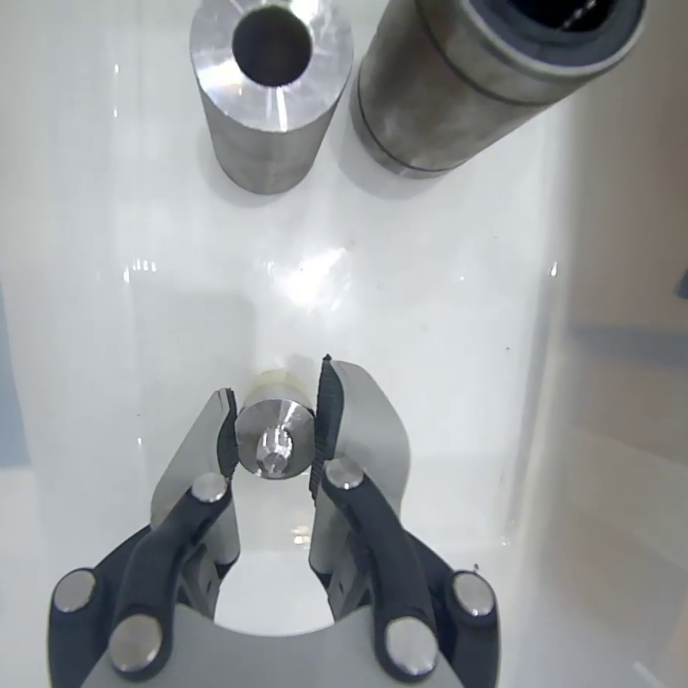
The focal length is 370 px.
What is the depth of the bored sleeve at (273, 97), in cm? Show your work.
Actual size ≈ 3.2 cm
Edge pixels: (201, 97), (339, 97)
Size in the image = 339 − 201 = 138 px
Depth = focal length × actual size ÷ size in the image = 370 × 3.2 ÷ 138 = 8.6 cm
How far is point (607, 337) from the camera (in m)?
0.126
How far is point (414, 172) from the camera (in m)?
0.127
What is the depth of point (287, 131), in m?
0.086
